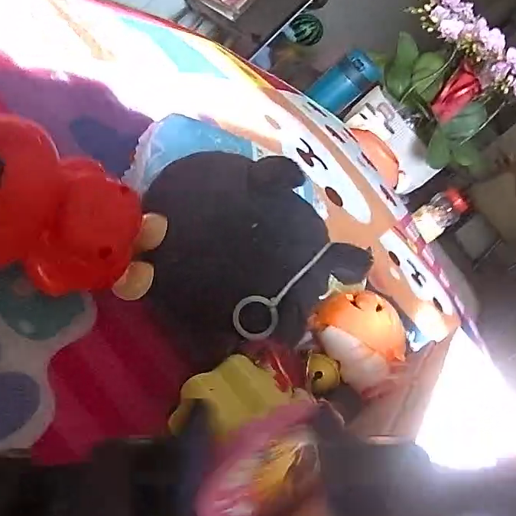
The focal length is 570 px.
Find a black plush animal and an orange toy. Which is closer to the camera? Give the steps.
Black plush animal: at (241, 233), depth ~ 21.8 cm
Orange toy: at (359, 329), depth ~ 27.1 cm
Depths: 21.8 < 27.1
Answer: black plush animal
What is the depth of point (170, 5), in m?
2.10
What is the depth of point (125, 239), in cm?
19.0
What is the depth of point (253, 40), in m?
2.78
